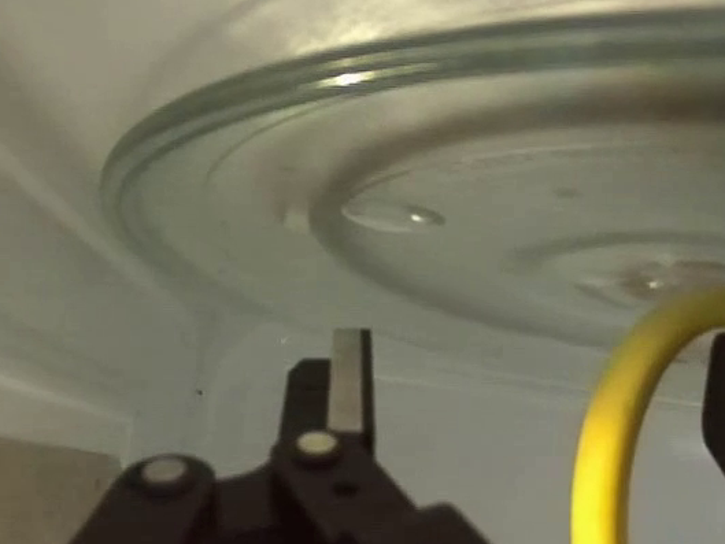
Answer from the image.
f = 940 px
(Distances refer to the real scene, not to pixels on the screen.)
Euclidean distance the point at 455,93 to the point at 674,195 = 5 cm
Euclidean distance the point at 525,158 to the point at 703,204 = 3 cm
Euclidean distance the point at 680,281 to the point at 128,369 = 14 cm
